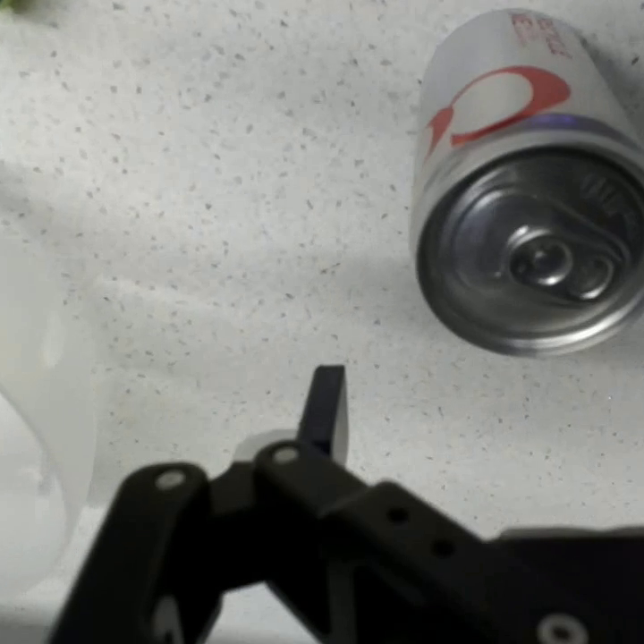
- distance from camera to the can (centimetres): 13
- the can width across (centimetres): 5
